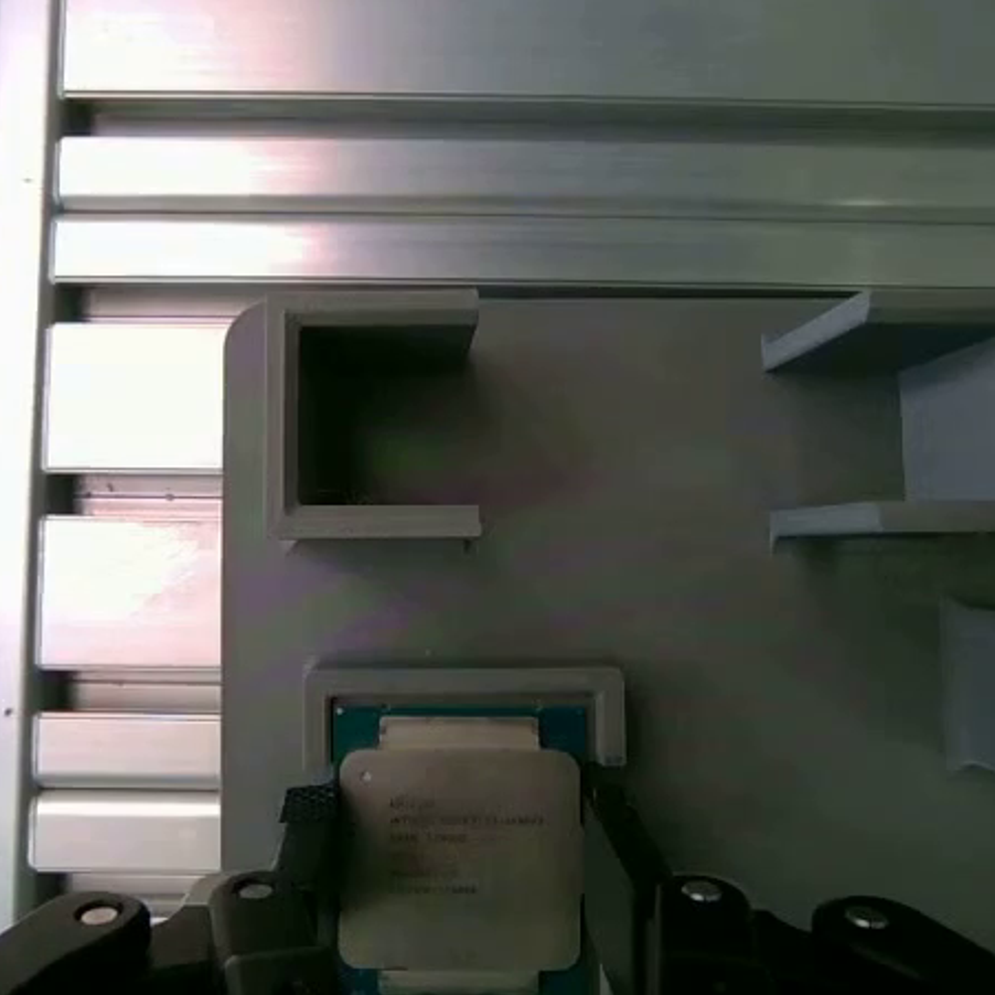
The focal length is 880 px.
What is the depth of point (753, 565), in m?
0.172
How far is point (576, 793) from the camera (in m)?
0.153
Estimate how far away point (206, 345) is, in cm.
18.3
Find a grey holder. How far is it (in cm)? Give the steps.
Position in the image: (989, 391)
Endpoints: (920, 292), (928, 533)
Size in the image = √((928 − 920)² + (533 − 292)²) = 241 px
Physical size ≈ 3.8 cm
Depth = focal length × physical size ÷ size in the image = 880 × 3.8 ÷ 241 = 13.9 cm
